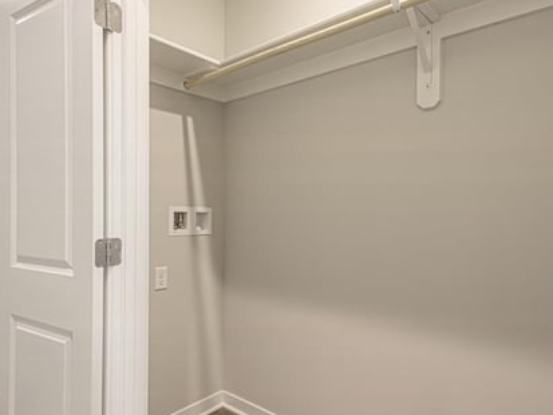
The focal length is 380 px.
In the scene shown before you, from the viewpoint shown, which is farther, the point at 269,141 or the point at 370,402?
the point at 269,141

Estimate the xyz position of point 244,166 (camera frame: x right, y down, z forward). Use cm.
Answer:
(-21, -26, 248)

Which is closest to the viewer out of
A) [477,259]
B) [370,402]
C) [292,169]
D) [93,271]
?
[93,271]

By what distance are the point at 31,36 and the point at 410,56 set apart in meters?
1.60

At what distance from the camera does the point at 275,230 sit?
2.32 meters

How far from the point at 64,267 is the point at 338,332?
135cm

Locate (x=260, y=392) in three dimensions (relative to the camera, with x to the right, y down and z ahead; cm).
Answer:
(-10, 116, 237)

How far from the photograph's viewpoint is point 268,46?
1924mm

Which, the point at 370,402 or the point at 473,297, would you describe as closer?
the point at 473,297

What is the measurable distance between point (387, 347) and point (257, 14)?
199cm

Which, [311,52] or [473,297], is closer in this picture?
[473,297]

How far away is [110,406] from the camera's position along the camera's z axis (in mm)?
1313

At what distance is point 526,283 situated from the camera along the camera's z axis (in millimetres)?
1475

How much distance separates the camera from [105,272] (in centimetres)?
131

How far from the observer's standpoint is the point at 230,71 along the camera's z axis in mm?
2090

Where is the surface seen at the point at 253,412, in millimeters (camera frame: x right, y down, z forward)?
(-146, 1297, 2387)

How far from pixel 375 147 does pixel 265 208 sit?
788 mm

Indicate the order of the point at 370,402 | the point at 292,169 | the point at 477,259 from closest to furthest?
the point at 477,259 < the point at 370,402 < the point at 292,169

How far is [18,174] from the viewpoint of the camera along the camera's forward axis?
151 centimetres

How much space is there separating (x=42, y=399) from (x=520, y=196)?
1978mm

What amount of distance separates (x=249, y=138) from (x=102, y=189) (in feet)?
4.21

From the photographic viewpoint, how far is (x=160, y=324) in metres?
2.24

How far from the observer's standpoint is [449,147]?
1.66m
